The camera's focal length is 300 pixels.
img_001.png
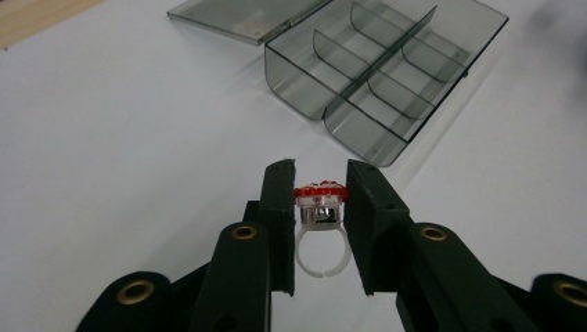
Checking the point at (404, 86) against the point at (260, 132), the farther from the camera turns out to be the point at (404, 86).
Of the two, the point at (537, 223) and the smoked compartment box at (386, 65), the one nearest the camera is the point at (537, 223).
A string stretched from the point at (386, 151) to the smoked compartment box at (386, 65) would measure 12 centimeters.
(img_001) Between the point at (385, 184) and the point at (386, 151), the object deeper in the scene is the point at (386, 151).
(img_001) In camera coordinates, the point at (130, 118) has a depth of 23 centimeters.
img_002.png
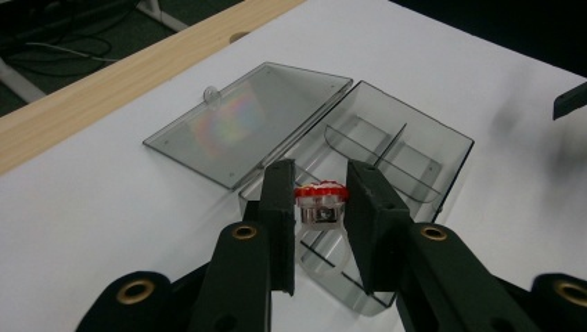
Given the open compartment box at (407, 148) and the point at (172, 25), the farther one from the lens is the point at (172, 25).
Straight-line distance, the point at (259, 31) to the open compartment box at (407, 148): 26 centimeters.
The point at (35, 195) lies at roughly 25 centimeters from the camera.
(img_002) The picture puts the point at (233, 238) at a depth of 7 centimeters.
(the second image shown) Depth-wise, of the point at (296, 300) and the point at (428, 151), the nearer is the point at (296, 300).
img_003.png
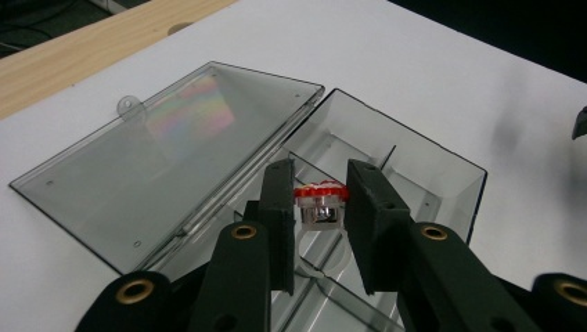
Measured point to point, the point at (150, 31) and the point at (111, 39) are 4 centimeters apart.
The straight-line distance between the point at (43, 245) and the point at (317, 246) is 16 centimeters.
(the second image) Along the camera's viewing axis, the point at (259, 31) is 42 centimeters out.
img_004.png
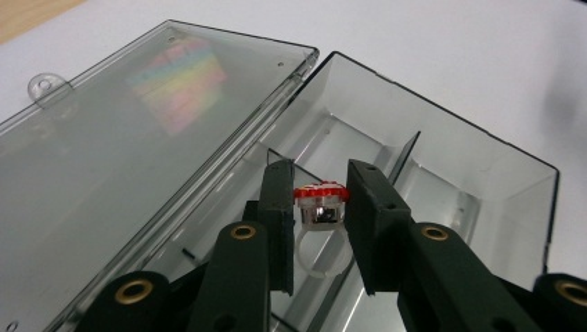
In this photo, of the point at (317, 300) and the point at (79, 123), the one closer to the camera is the point at (317, 300).
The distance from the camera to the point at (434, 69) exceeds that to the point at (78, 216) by 9 centimeters.
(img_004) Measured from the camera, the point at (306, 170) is 17 centimeters away.
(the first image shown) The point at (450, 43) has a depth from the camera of 31 centimeters.
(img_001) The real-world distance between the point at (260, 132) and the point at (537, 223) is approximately 22 centimeters.
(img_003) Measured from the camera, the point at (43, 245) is 17 centimeters away.
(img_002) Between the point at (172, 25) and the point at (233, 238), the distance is 192 centimeters.
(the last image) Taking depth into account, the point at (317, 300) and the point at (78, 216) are 12 centimeters apart.
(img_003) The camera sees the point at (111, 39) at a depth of 32 centimeters.
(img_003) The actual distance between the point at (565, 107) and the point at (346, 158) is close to 30 centimeters.
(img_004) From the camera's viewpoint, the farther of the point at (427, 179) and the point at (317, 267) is the point at (427, 179).
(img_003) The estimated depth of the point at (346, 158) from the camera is 25 centimeters.
